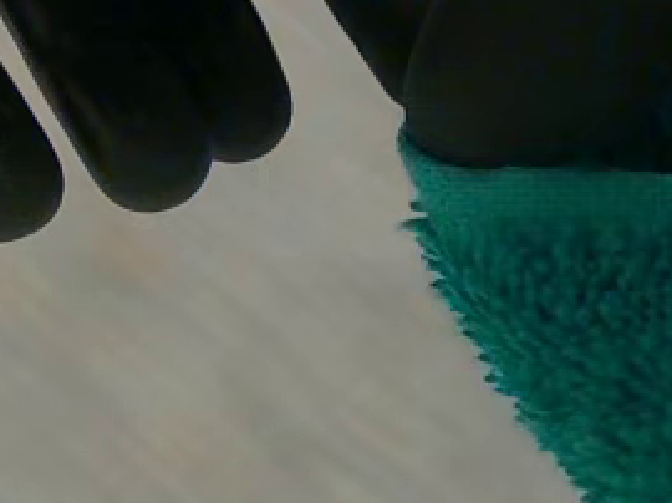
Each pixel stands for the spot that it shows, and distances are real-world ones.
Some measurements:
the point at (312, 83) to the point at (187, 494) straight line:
238 millimeters.
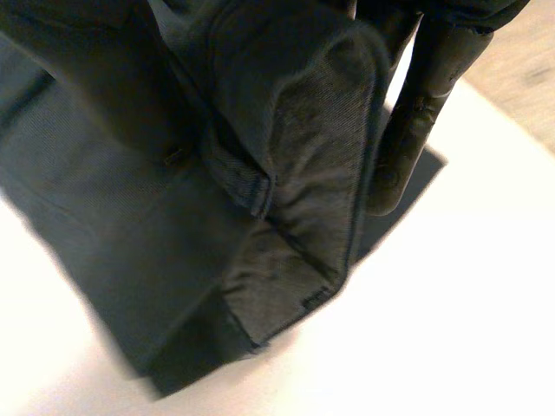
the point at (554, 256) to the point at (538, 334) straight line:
99 millimeters.
